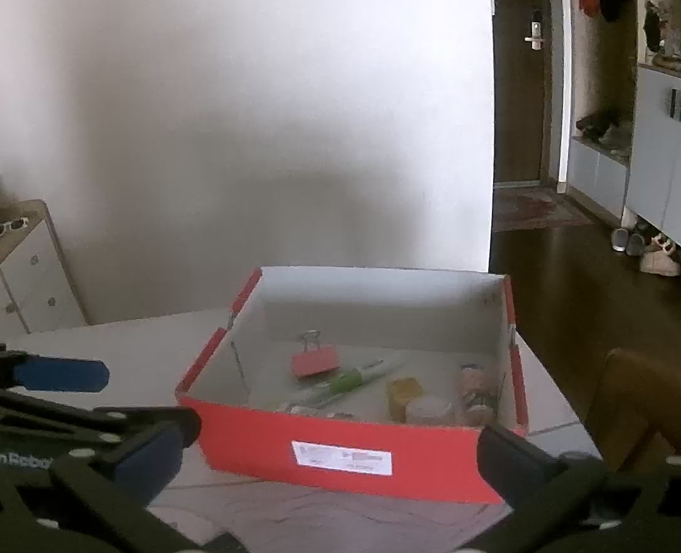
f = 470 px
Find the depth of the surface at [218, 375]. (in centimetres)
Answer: 41.7
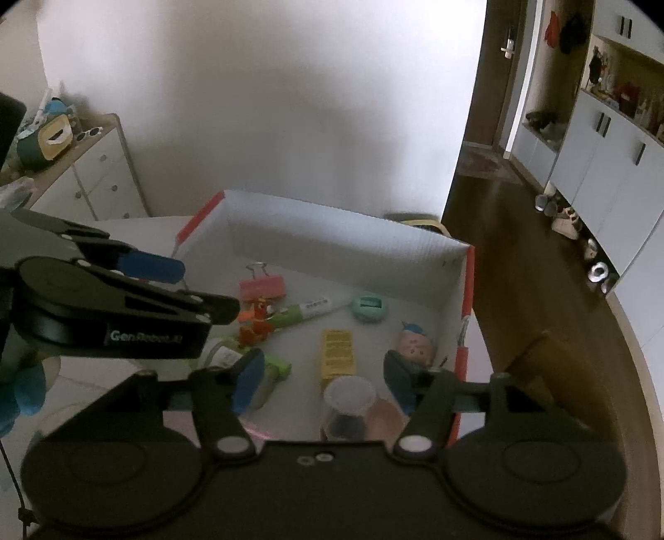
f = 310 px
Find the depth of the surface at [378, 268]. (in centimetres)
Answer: 32.4
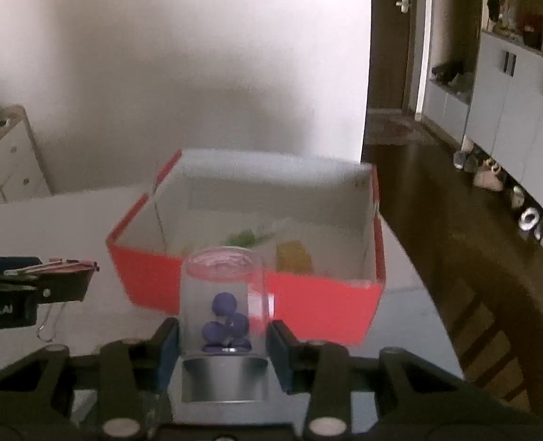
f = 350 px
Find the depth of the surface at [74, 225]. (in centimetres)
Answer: 51.3
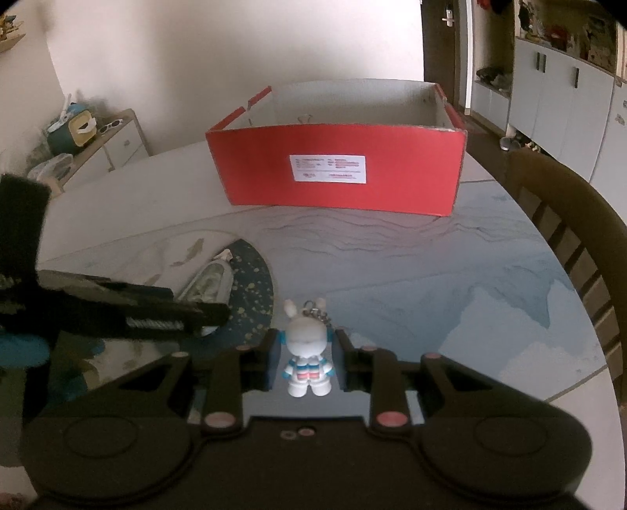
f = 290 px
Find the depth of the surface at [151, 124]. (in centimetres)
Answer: 103.9
